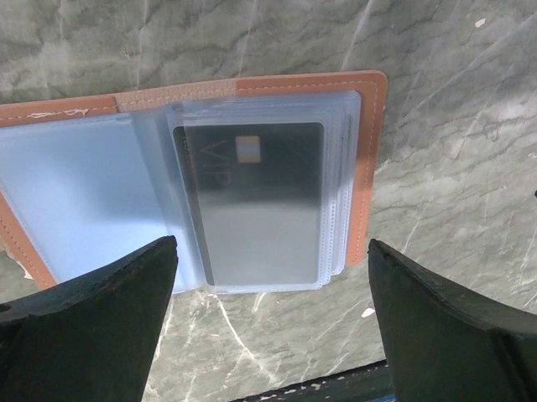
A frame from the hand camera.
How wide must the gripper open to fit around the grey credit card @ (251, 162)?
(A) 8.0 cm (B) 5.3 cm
(B)

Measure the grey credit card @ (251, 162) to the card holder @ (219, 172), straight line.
1.3 cm

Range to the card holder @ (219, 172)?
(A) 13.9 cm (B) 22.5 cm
(A)

